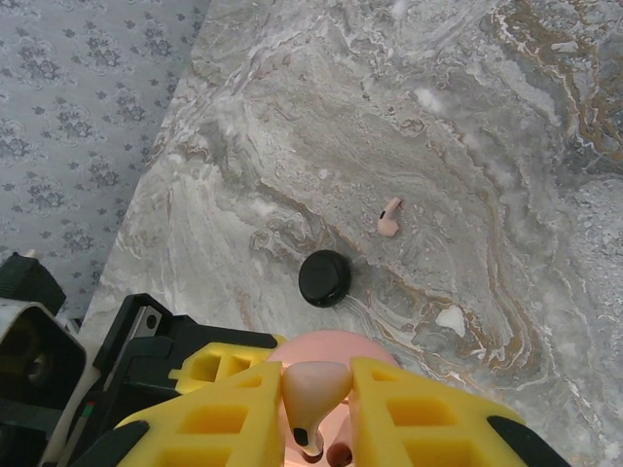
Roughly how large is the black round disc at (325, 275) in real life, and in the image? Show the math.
Actual size ≈ 4.7 cm
Edge pixels: (325, 250), (325, 306)
Size in the image = 306 − 250 = 56 px
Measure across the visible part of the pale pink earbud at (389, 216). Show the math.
Actual size ≈ 2.8 cm
Edge pixels: (387, 235), (391, 200)
Size in the image = √((391 − 387)² + (235 − 200)²) = 35 px
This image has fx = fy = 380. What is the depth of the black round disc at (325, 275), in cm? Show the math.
Depth = focal length × actual size / size in the image = 380 × 4.7 / 56 = 31.9 cm
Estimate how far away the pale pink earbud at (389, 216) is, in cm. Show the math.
Depth = focal length × actual size / size in the image = 380 × 2.8 / 35 = 30.4 cm
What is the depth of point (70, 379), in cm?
13.8
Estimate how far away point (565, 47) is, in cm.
26.0
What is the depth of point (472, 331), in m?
0.255
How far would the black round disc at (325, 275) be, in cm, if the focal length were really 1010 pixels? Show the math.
Depth = focal length × actual size / size in the image = 1010 × 4.7 / 56 = 84.8 cm
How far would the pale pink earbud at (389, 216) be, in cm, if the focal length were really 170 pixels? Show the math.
Depth = focal length × actual size / size in the image = 170 × 2.8 / 35 = 13.6 cm
